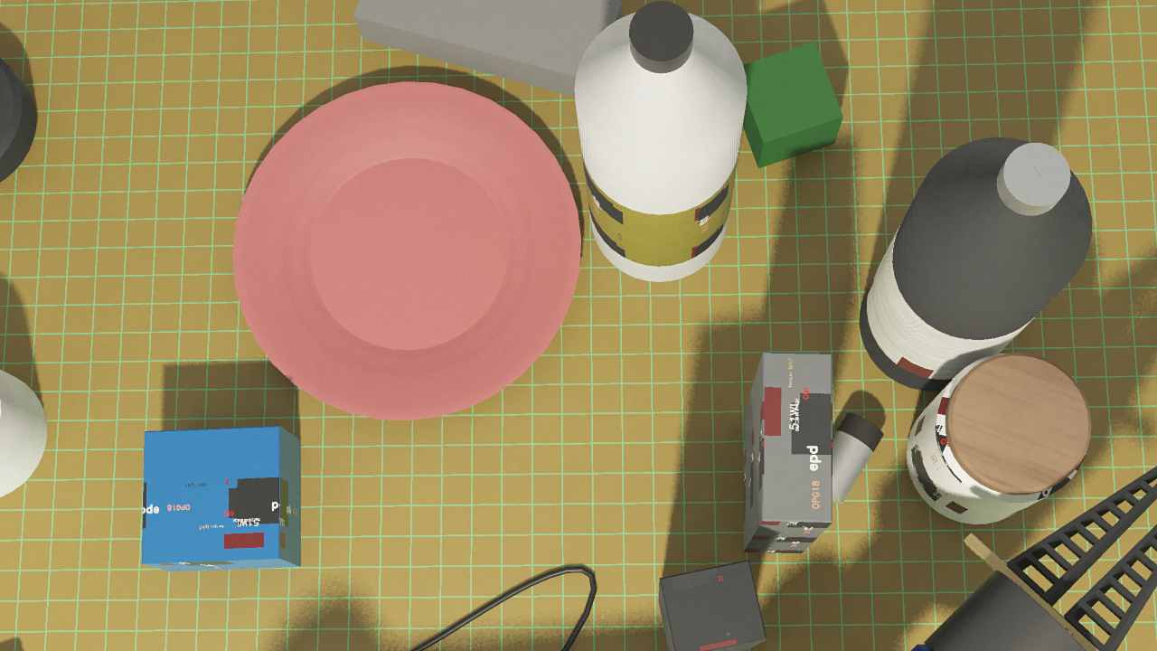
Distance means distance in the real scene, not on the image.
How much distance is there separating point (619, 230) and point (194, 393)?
0.983 ft

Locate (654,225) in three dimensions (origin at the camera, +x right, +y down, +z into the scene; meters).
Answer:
(0.043, -0.056, 0.967)

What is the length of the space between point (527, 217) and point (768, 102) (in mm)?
169

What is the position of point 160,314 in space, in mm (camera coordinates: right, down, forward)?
(-268, -7, 1105)

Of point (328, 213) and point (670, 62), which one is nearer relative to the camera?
point (670, 62)

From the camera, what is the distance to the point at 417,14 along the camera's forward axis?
1099 millimetres

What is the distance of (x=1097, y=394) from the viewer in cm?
106.9

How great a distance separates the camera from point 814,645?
3.424ft

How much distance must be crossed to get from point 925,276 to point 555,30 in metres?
0.336

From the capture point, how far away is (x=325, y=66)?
1.137 metres

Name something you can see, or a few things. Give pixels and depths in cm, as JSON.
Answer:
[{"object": "box", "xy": [788, 453], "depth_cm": 88.0}]

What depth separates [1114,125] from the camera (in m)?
1.105

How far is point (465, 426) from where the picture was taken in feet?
3.548

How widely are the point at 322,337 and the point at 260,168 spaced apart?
0.117 meters

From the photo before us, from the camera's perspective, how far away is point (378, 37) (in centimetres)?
112.7

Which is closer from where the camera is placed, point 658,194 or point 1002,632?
point 1002,632

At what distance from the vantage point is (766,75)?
1.068 meters

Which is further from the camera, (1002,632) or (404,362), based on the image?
(404,362)
